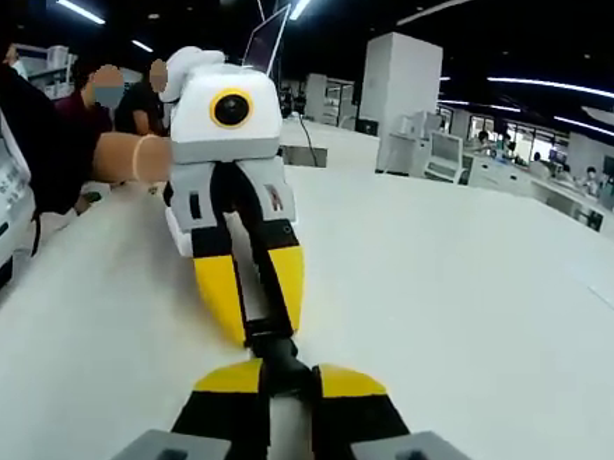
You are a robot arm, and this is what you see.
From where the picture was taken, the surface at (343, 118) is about 206.9 in away.
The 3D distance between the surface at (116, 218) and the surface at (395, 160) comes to 178.1 in.
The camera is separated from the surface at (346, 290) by 7.8 in.
